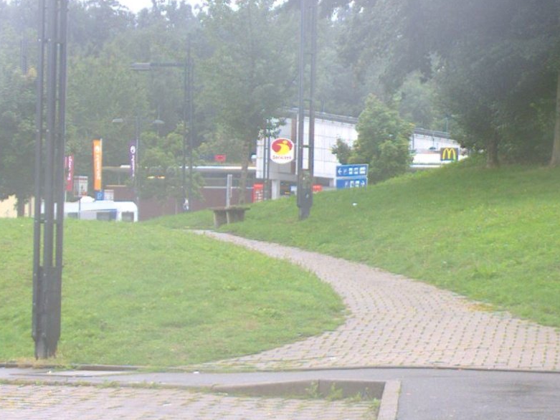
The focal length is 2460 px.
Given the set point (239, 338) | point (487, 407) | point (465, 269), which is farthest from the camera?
point (465, 269)

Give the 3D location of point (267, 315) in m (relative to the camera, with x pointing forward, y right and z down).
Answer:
(25.14, -0.12, 1.07)

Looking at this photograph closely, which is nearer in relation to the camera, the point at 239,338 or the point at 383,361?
the point at 383,361

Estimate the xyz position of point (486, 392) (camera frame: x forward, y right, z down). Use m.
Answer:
(18.11, 1.52, 1.33)

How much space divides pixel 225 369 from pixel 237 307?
11.9 ft

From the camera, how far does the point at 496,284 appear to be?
29.4 metres

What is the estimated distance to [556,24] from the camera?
45641 mm

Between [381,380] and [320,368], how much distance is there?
2.46 meters

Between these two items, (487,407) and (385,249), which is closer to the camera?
(487,407)

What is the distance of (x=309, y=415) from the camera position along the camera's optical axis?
1817 centimetres

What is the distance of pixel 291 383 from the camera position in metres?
19.4

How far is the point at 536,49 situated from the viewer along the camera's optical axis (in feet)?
149

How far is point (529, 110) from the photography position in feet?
165

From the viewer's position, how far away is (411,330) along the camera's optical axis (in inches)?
958

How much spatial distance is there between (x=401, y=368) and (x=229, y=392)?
1832 mm

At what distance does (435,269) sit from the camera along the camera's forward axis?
3323 centimetres

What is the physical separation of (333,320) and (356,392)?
19.8 ft

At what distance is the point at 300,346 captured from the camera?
23.5 meters

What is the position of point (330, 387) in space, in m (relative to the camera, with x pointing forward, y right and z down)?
(19.20, 0.40, 1.38)

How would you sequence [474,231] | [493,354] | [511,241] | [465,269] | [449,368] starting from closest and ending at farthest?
[449,368] < [493,354] < [465,269] < [511,241] < [474,231]

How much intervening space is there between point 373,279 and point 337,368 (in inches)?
417

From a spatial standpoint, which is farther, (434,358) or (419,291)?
(419,291)

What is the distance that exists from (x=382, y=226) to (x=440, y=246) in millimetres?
4958
